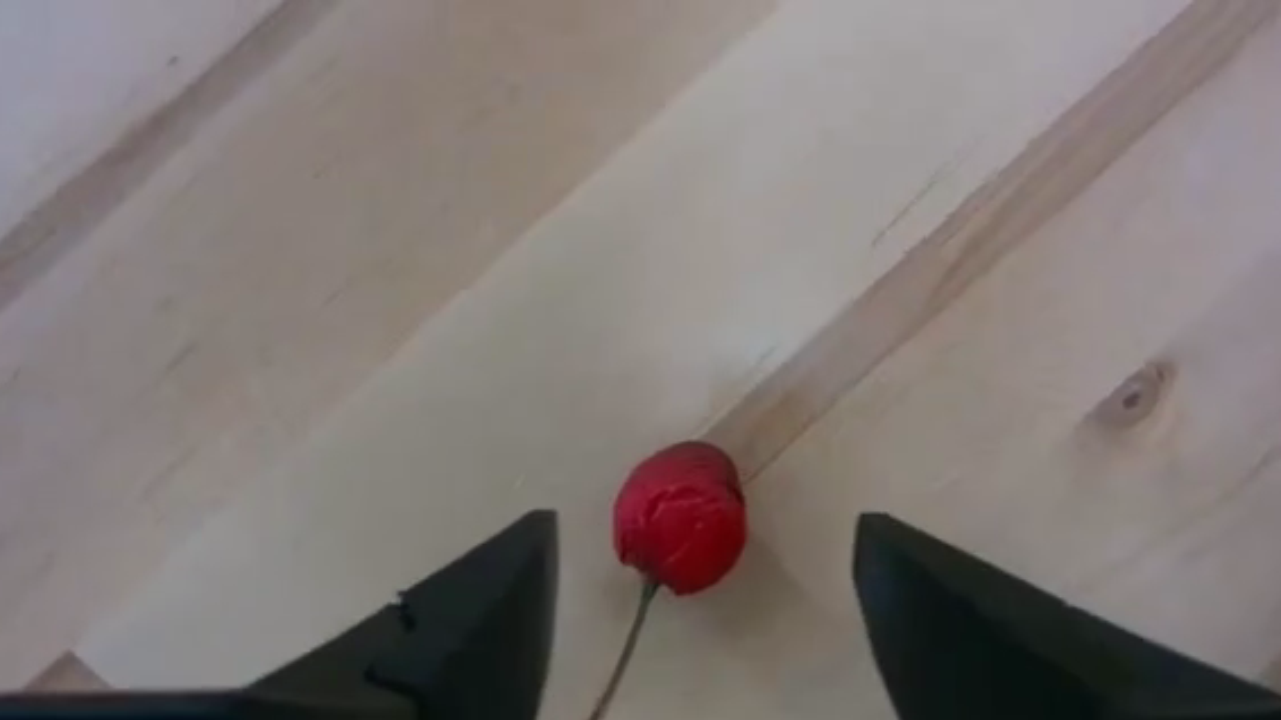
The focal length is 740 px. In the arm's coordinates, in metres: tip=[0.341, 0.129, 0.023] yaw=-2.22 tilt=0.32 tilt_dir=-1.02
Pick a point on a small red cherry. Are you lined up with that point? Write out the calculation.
Small red cherry: at (680, 519)
Where the gripper would land: (709, 545)
Gap right in the picture ≈ -0.004 m
Gap up in the picture ≈ 0.004 m
Picture right, in the arm's axes = (cos(yaw), sin(yaw)) = (cos(-2.22), sin(-2.22)) = (-0.605, -0.797)
Picture up, in the arm's axes = (-sin(yaw), cos(yaw)) = (0.797, -0.605)
Move = gap right × picture right + gap up × picture up = -0.004 × (-0.605, -0.797) + 0.004 × (0.797, -0.605) = (0.006, 0.001) m
New position = tip + move = (0.341, 0.129) + (0.006, 0.001) = (0.347, 0.130) m
Distance to move = √(0.006² + 0.001²) = 0.006 m
Lined up (within 0.02 m)? 0.006 < 0.02, so yes
